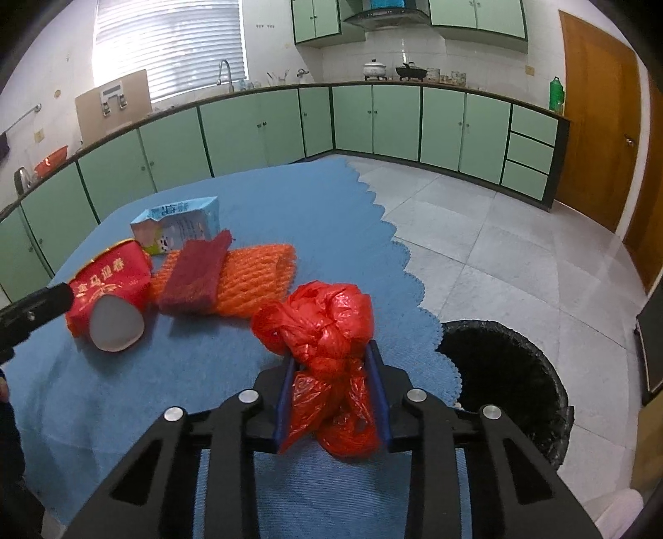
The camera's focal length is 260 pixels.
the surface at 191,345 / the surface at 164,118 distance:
168.3 cm
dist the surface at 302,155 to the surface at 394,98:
98.7 cm
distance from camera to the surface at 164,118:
106.8 cm
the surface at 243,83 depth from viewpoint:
174.3 cm
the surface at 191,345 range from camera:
15.0 cm
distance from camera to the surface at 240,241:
24.3 cm
